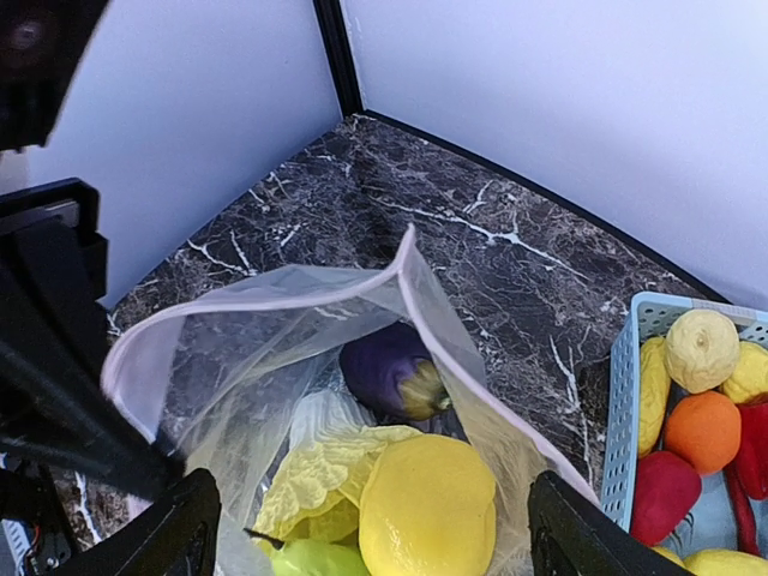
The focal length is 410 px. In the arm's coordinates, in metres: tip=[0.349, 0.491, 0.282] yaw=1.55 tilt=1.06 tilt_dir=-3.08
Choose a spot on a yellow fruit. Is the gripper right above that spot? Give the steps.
Yellow fruit: pixel (702, 339)
Spot straight below the gripper: (421, 526)
Gap right in the image ≈ 0.238 m
Gap up in the image ≈ 0.100 m
Image right, in the arm's axes = (cos(yaw), sin(yaw)) = (cos(1.55), sin(1.55)) = (0.021, 1.000)
Image up, in the arm's axes = (-sin(yaw), cos(yaw)) = (-1.000, 0.021)
Move = gap right × image right + gap up × image up = 0.238 × (0.021, 1.000) + 0.100 × (-1.000, 0.021) = (-0.095, 0.240) m
Goal = tip + move = (0.349, 0.491) + (-0.095, 0.240) = (0.254, 0.731) m
Length of the move = √((-0.095)² + 0.240²) = 0.258 m
Lined up (within 0.02 m)? 0.258 ≥ 0.02, so no
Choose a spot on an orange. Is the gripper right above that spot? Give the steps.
Orange: pixel (702, 432)
Spot straight below the gripper: (421, 526)
Gap right in the image ≈ 0.237 m
Gap up in the image ≈ 0.033 m
Image right, in the arm's axes = (cos(yaw), sin(yaw)) = (cos(1.55), sin(1.55)) = (0.021, 1.000)
Image up, in the arm's axes = (-sin(yaw), cos(yaw)) = (-1.000, 0.021)
Move = gap right × image right + gap up × image up = 0.237 × (0.021, 1.000) + 0.033 × (-1.000, 0.021) = (-0.028, 0.238) m
Goal = tip + move = (0.349, 0.491) + (-0.028, 0.238) = (0.321, 0.729) m
Length of the move = √((-0.028)² + 0.238²) = 0.240 m
Lined up (within 0.02 m)? 0.240 ≥ 0.02, so no
